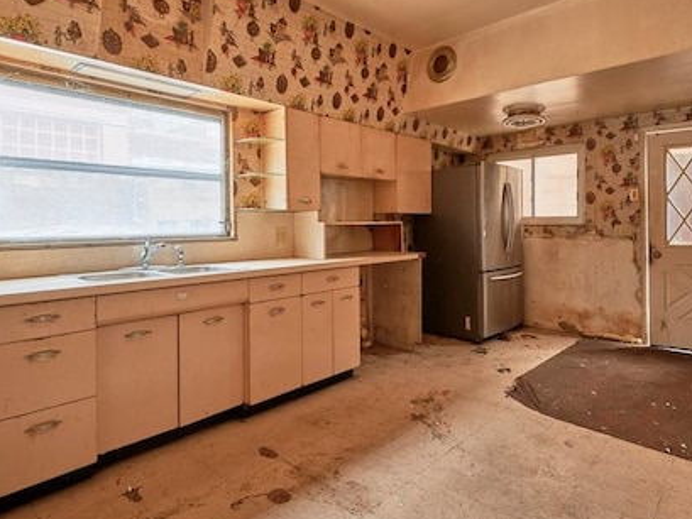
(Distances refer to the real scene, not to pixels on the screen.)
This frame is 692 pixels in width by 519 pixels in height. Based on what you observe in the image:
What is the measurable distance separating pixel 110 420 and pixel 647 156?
4.54 meters

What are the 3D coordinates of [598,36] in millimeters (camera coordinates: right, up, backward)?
(1718, 1520, -2621)

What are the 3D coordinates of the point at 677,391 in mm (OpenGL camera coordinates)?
(2293, -908, -2759)

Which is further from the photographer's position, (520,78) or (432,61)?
(432,61)

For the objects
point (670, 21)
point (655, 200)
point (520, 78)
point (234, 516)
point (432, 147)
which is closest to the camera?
point (234, 516)

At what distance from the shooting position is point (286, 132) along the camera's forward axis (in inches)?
126

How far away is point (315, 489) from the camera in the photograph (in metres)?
2.02

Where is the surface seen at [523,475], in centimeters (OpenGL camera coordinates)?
(84, -100, -199)

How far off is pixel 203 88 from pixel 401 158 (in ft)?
6.16

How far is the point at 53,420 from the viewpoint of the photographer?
82.2 inches

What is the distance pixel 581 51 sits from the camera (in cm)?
271

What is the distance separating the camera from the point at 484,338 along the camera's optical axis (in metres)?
4.09

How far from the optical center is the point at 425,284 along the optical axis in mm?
4487

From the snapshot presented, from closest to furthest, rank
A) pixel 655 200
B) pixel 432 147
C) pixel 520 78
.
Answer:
pixel 520 78 < pixel 655 200 < pixel 432 147

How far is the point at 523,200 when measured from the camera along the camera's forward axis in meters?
4.63

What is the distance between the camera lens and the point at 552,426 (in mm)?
2427

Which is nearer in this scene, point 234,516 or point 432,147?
point 234,516

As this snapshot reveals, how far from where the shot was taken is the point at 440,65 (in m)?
3.66

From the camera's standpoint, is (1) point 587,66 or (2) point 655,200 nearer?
(1) point 587,66

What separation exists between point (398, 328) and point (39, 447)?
2.75 metres

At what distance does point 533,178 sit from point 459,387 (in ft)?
8.90

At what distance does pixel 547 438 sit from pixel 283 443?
1.43m

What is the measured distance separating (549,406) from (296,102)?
2778 mm
